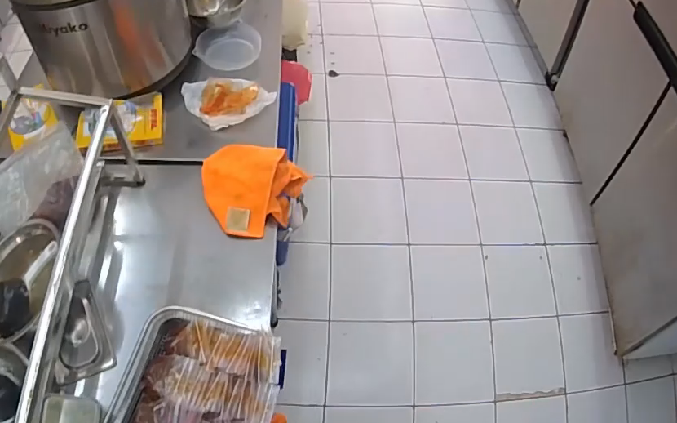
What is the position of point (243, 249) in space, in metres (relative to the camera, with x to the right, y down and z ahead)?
(-0.175, 0.070, 0.912)

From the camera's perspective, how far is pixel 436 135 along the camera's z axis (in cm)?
225.0

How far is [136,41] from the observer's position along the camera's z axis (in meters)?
0.98

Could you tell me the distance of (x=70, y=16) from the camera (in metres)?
0.86

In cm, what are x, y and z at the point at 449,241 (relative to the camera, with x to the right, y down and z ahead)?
(43.8, 11.8, 192.3)

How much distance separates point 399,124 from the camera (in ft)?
7.28

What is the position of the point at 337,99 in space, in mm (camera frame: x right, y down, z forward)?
(6, -511, 2279)

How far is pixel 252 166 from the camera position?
3.032 feet

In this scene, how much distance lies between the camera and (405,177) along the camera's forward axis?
2.09 m

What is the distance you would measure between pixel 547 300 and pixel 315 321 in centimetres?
92.1

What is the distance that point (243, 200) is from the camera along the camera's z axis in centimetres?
89.7

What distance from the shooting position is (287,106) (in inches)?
61.56

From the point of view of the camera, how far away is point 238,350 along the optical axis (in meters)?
0.73
